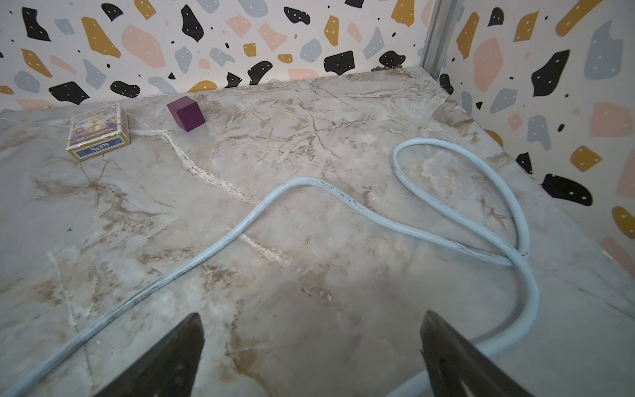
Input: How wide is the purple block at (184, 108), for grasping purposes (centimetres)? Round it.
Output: 3
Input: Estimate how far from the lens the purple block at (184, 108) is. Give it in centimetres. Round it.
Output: 29
